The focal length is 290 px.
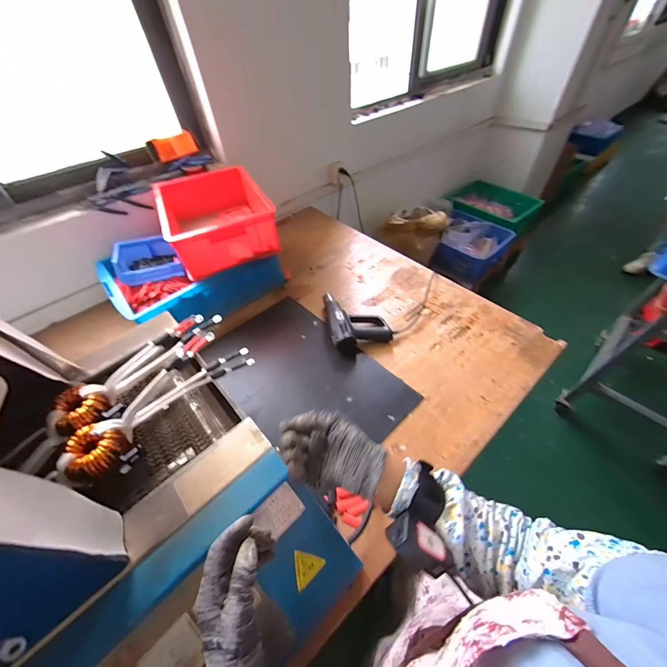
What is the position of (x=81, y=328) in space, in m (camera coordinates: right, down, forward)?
(-0.891, -0.017, 1.029)

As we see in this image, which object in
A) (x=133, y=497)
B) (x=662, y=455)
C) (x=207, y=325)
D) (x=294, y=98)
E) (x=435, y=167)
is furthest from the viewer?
(x=435, y=167)

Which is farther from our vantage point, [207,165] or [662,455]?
[662,455]

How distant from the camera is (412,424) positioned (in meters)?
0.721

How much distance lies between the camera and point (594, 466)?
1.283 m

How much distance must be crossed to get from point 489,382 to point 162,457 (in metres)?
0.780

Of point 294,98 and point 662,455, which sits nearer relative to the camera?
point 294,98

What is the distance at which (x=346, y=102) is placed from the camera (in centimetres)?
122.2

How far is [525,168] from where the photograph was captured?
1936mm

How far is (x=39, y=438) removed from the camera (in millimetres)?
472

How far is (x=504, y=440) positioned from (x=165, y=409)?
163.2 centimetres

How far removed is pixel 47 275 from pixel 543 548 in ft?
4.459

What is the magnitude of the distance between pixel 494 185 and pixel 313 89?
1.473 metres

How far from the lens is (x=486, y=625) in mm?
215

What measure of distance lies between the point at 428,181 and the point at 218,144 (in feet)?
5.129

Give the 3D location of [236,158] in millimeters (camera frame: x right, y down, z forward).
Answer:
(-430, -773, 1285)

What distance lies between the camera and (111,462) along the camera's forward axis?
1.468 feet

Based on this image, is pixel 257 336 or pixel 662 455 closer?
pixel 257 336

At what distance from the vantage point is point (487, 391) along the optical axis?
77.2 centimetres

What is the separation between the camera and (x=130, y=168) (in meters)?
0.989

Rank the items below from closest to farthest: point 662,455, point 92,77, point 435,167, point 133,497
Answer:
point 133,497 < point 92,77 < point 662,455 < point 435,167

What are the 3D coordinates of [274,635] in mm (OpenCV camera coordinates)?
(-76, 391, 376)

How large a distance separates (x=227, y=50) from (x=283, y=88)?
0.218 meters
